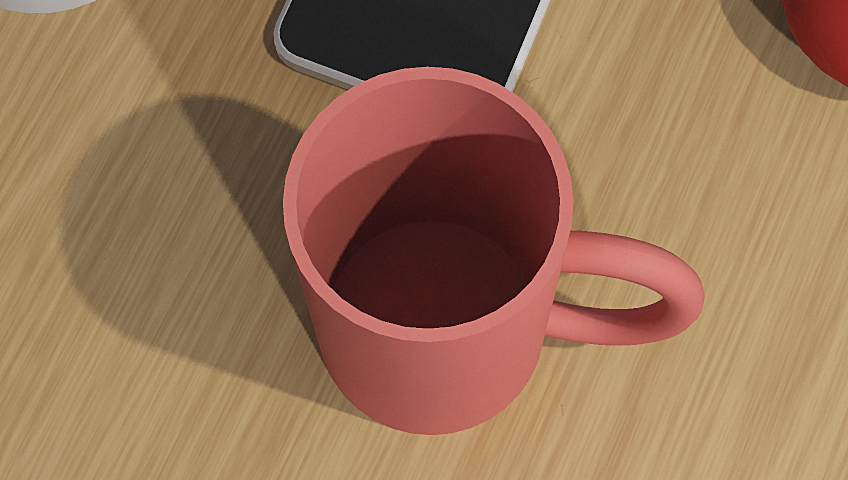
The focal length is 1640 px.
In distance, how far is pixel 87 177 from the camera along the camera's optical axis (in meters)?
0.488

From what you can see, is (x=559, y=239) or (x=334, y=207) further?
(x=334, y=207)

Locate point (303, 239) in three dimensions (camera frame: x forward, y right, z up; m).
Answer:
(0.385, -0.028, 0.000)

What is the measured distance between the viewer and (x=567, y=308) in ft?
1.454

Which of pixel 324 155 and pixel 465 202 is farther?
pixel 465 202

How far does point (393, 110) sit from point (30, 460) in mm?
155

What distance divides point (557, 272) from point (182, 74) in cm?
17.1

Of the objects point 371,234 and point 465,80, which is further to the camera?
point 371,234

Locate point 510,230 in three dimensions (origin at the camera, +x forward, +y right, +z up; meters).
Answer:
(0.454, 0.024, 0.003)

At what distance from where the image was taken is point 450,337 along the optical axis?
0.360m

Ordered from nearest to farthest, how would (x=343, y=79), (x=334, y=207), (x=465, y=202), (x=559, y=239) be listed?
(x=559, y=239)
(x=334, y=207)
(x=465, y=202)
(x=343, y=79)

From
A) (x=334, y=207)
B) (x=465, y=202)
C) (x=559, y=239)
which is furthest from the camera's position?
(x=465, y=202)

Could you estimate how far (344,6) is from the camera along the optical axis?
494 mm

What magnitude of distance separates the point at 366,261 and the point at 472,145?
74mm

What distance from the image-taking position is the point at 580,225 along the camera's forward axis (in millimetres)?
481

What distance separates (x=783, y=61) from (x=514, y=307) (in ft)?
0.576

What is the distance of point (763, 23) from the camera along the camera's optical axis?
500 mm

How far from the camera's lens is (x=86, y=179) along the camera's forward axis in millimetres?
487

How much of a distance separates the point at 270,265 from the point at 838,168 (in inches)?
6.68

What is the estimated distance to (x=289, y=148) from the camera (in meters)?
0.490

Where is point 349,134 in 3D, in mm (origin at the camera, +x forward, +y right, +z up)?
(393, -18, 25)

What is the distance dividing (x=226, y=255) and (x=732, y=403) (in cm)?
15.2

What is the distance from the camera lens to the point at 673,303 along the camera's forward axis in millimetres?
396
